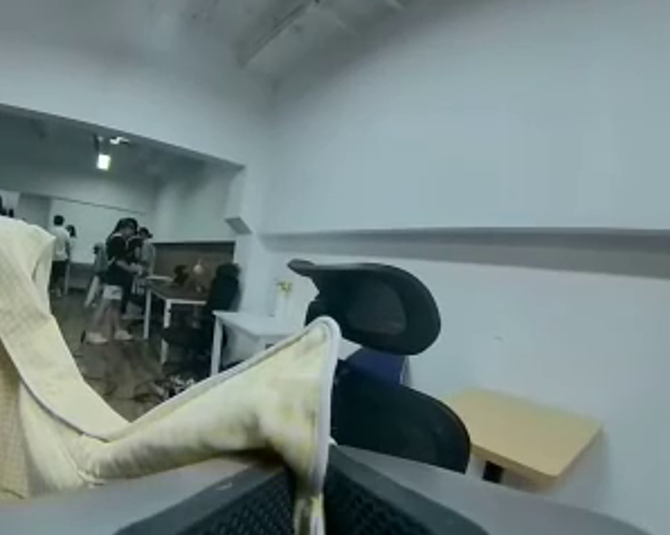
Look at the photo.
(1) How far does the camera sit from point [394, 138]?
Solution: 202.7 centimeters.
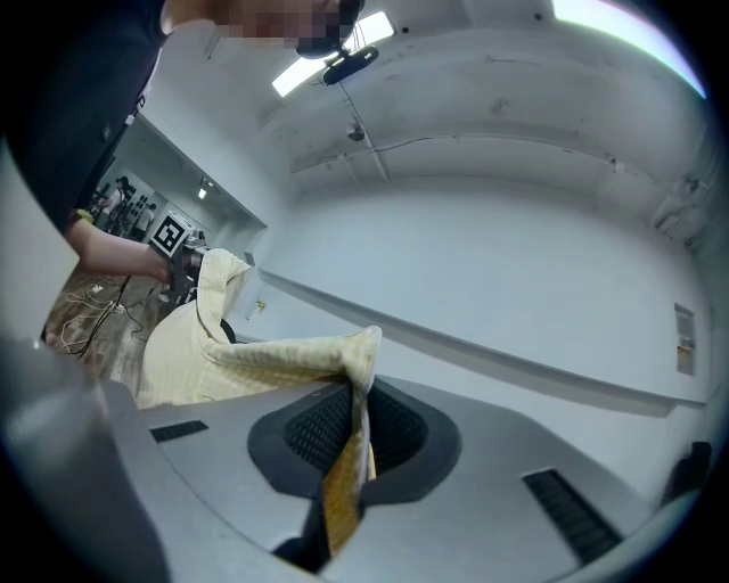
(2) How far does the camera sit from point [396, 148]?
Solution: 156.2 centimeters.
